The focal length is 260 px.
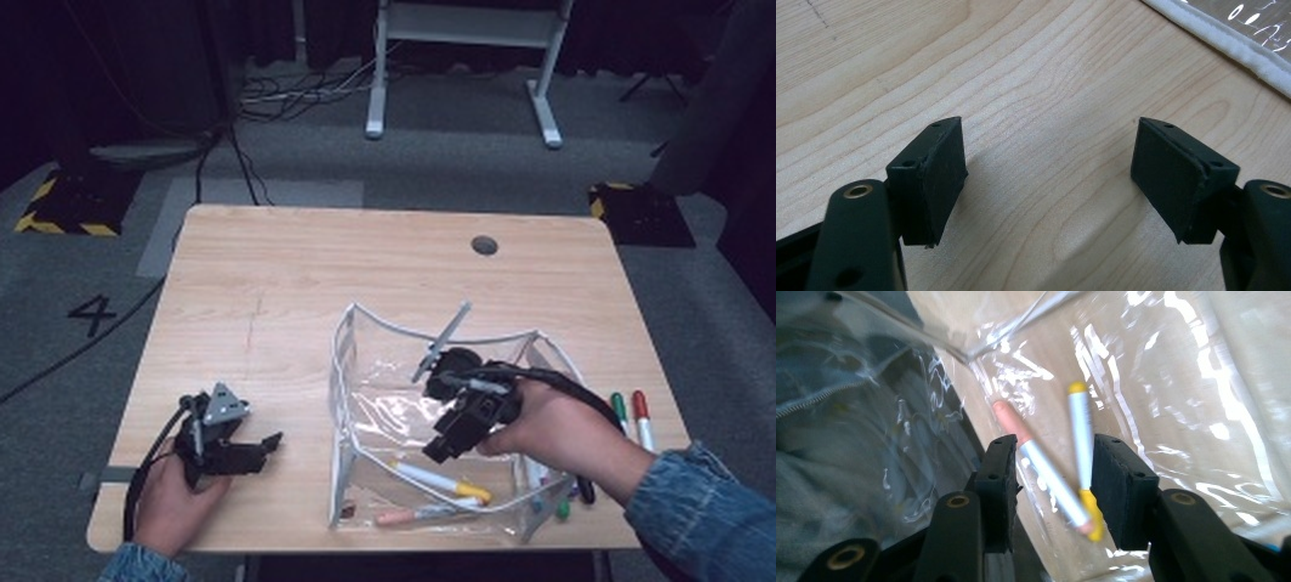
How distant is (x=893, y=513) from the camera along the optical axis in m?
0.250

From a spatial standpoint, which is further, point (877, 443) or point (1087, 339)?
point (877, 443)

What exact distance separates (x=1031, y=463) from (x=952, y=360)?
12.2 centimetres

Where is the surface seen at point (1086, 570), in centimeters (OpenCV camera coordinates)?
(4.9, 12.3, 24.0)

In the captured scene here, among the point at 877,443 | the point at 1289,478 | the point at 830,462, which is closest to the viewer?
the point at 1289,478

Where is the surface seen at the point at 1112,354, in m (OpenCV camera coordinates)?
(0.067, -0.070, 0.224)

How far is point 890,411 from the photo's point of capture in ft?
0.967

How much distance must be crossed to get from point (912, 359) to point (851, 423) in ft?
0.319

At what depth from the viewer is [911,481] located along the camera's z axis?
0.889 feet

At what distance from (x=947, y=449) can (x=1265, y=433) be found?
11.54 inches

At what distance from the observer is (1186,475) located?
0.220 metres

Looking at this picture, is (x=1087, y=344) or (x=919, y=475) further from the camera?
(x=919, y=475)

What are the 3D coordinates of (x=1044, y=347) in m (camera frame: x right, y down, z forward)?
(0.011, -0.079, 0.233)

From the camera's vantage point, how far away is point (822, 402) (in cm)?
25.9

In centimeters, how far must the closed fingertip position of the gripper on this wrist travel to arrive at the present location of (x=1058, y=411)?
12.7

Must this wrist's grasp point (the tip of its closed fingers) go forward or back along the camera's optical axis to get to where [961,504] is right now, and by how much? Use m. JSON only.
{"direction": "back", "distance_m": 0.044}

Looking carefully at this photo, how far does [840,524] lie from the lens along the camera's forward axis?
22.1 cm

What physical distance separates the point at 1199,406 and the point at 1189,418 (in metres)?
0.012

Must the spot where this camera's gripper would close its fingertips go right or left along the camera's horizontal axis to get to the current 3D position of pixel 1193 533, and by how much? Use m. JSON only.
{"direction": "right", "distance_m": 0.026}

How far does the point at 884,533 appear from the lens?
9.37 inches

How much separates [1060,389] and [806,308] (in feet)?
0.919

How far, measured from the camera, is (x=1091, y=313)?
22.5 cm

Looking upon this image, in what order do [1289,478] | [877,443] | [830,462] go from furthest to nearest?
[877,443]
[830,462]
[1289,478]

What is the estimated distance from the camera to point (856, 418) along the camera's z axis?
282 mm

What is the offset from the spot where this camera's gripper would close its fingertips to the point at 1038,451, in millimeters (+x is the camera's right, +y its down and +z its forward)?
(-3, 7, 127)

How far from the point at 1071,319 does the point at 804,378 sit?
277 millimetres
